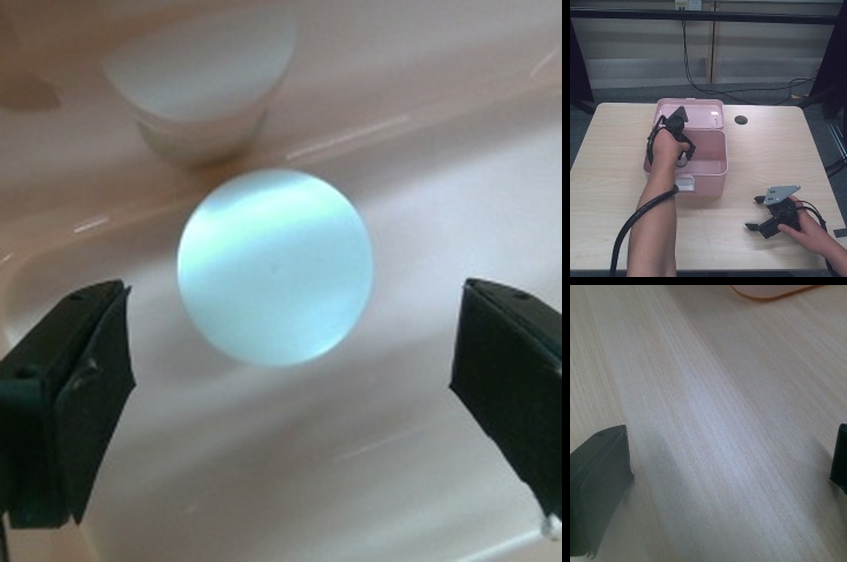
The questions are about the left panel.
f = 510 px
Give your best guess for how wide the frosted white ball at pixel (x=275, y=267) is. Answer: 4.0cm.
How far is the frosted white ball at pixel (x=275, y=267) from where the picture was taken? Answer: 10.3cm.
